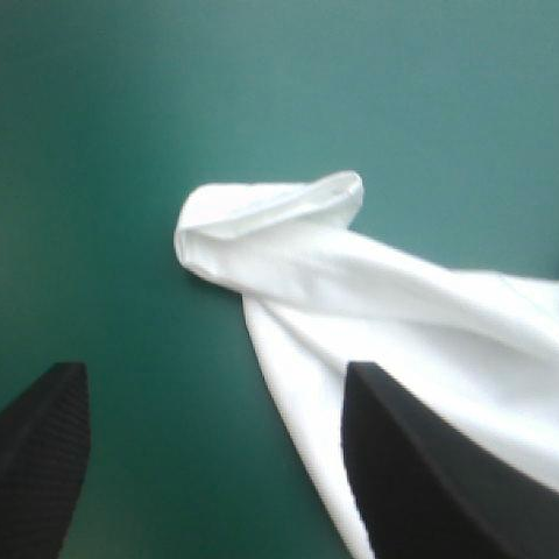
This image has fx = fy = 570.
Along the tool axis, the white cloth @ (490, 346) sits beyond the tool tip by 126 mm.
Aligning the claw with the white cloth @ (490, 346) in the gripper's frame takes 124 mm to the right and 60 mm down.
